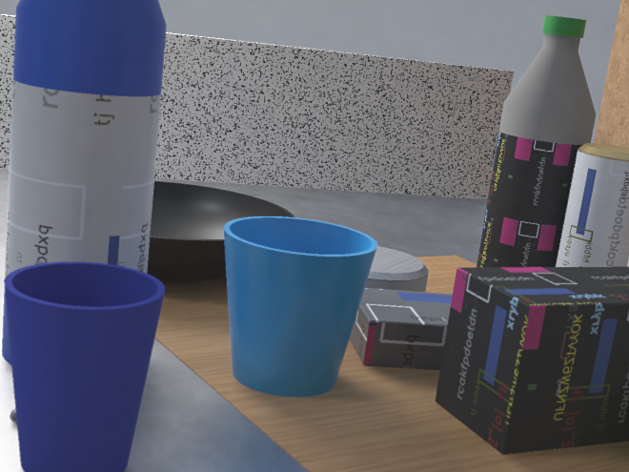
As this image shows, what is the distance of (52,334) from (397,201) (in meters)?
0.764

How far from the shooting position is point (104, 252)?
487 millimetres

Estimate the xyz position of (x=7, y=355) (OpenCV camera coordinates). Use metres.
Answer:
(-0.166, 0.064, 0.509)

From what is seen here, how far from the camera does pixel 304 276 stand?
0.481m

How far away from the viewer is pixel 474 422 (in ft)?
1.611

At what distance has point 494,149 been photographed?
3.846 ft

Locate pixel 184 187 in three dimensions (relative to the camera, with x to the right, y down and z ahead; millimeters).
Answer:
(-111, -41, 805)

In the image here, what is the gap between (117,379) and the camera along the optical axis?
381 millimetres

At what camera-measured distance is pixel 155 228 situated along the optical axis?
2.573 feet

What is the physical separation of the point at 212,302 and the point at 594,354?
0.274 meters

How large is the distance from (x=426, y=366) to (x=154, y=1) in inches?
10.40

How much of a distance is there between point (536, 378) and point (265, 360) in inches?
5.52

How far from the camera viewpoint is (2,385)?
0.479 m

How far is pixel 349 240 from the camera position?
544mm

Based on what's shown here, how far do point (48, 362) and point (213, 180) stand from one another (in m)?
0.716

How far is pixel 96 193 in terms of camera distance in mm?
477

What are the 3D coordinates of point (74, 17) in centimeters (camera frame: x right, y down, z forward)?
(-11.5, -10.5, 45.4)
